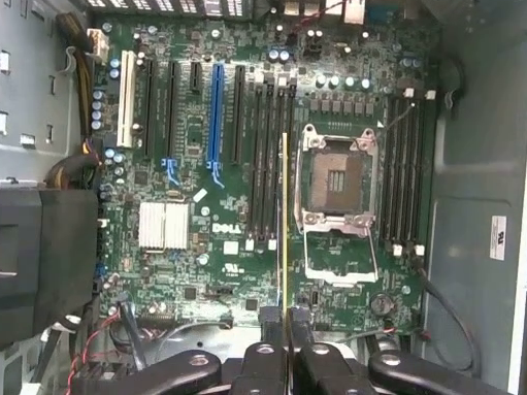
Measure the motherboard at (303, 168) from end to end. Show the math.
True span ≈ 30.5 cm
Opposite edges: (105, 159), (430, 175)
Apparent span = √((430 − 105)² + (175 − 159)²) = 325 px
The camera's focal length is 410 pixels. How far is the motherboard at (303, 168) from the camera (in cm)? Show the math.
Depth = focal length × true span ÷ apparent span = 410 × 30.5 ÷ 325 = 38.5 cm
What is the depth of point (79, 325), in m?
0.34
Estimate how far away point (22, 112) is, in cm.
27.9
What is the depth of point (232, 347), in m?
0.38
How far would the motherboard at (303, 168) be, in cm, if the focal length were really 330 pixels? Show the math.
Depth = focal length × true span ÷ apparent span = 330 × 30.5 ÷ 325 = 31.0 cm
